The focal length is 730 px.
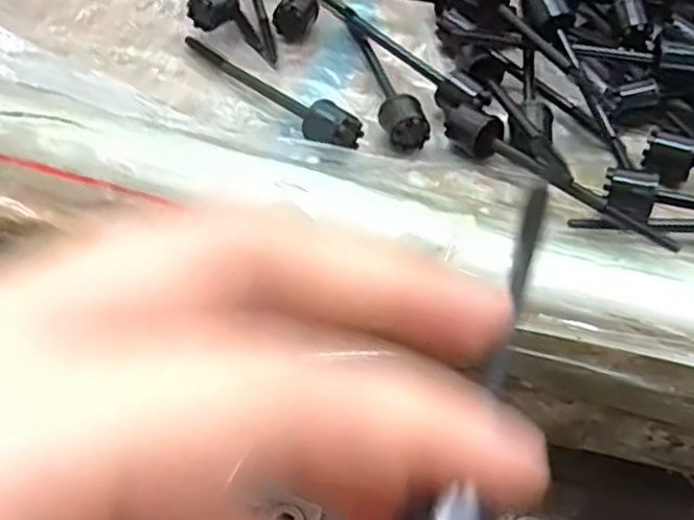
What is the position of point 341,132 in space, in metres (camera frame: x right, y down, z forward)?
(-0.002, -0.041, 0.234)

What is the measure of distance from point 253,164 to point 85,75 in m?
0.058

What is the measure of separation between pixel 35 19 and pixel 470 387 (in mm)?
249

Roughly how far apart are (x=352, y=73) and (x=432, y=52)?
3.6cm

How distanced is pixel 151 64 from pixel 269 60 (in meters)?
0.044

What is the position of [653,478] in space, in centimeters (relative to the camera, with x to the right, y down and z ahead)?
(10.8, 7.7, 25.6)

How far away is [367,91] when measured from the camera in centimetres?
26.9

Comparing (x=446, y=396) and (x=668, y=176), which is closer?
(x=446, y=396)

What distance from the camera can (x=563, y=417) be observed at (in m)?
0.281

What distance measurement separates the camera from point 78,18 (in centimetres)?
28.8

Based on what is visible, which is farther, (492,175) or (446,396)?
(492,175)

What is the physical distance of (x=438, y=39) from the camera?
292 mm

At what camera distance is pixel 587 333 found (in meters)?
0.197

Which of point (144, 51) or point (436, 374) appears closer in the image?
point (436, 374)

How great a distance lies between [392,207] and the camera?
0.208 m

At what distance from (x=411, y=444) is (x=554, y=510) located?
17.6cm

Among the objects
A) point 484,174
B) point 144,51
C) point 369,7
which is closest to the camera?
point 484,174

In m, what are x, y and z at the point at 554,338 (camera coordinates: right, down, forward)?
(0.057, 0.022, 0.199)

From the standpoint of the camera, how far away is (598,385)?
0.670ft

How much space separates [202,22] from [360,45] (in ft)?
0.202

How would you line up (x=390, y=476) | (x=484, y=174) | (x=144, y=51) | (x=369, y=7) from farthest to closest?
(x=369, y=7), (x=144, y=51), (x=484, y=174), (x=390, y=476)

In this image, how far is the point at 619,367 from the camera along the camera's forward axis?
198 mm

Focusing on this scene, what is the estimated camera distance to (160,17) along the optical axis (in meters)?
0.286
